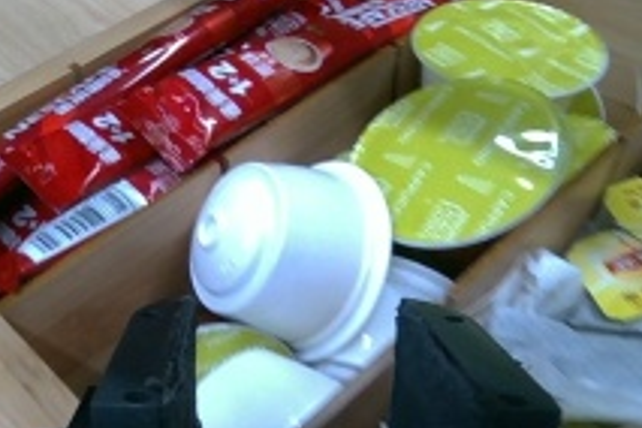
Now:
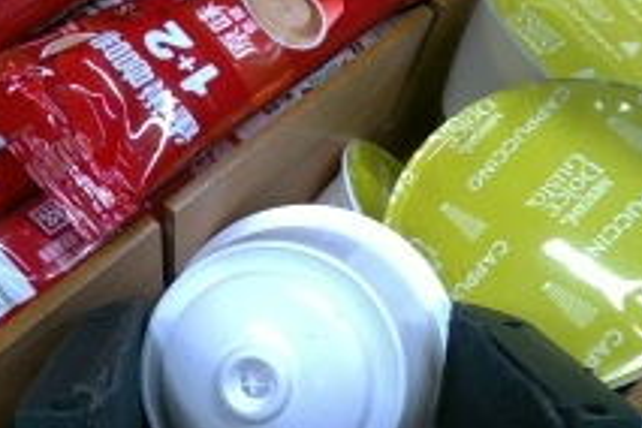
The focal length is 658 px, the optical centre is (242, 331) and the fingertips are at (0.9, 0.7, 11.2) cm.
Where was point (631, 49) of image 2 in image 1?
[527, 53]
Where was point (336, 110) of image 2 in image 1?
[341, 106]
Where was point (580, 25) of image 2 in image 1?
[483, 46]
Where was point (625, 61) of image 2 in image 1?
[516, 61]
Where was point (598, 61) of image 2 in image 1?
[491, 65]
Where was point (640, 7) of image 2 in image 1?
[551, 26]
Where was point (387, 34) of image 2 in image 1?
[365, 62]
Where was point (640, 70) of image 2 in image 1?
[530, 64]
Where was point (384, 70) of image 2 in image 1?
[368, 82]
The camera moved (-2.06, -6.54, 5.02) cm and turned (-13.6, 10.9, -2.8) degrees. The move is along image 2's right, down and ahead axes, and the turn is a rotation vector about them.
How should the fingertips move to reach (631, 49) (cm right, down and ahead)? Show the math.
Match in image 1: (527, 53)
Lens distortion: small
With the camera's turn undone = (527, 53) rotated by (13.6, -10.9, 2.8) degrees = (433, -115)
Disparity in x = 433 - 631 = -198 px
Pixels from centre = 433 - 242 = 191 px
Depth = (focal length × move right - pixels from centre × move ahead) / disparity = (658 × (-2.06) - 191 × 5.02) / (-198) = (-1355.48 - 958.82) / (-198) = -2314.3 / (-198) = 11.7 cm
Right of the camera = (x - centre x) × depth / focal length = (631 - 242) × 11.7 / 658 = 6.9 cm
Down from the camera = (y - centre y) × depth / focal length = (49 - 331) × 11.7 / 658 = -5.0 cm
Offset = (right, down, depth) - fingertips = (6.9, -5.0, 11.7) - (0.9, 0.7, 11.2) = (6.0, -5.7, 0.5) cm
Between the fingers? no
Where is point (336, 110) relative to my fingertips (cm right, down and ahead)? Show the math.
Match in image 1: (341, 106)
Lens distortion: small
With the camera's turn undone = (341, 106) rotated by (13.6, -10.9, 2.8) degrees = (235, -81)
Disparity in y = -81 - 110 = -191 px
Pixels from centre = -81 - 331 = -412 px
Depth = (focal length × move down - pixels from centre × move ahead) / disparity = (658 × (-6.54) - (-412) × 5.02) / (-191) = (-4303.32 - (-2068.24)) / (-191) = -2235.08 / (-191) = 11.7 cm
Right of the camera = (x - centre x) × depth / focal length = (336 - 242) × 11.7 / 658 = 1.7 cm
Down from the camera = (y - centre y) × depth / focal length = (110 - 331) × 11.7 / 658 = -3.9 cm
Offset = (right, down, depth) - fingertips = (1.7, -3.9, 11.7) - (0.9, 0.7, 11.2) = (0.8, -4.6, 0.5) cm
Between the fingers? no
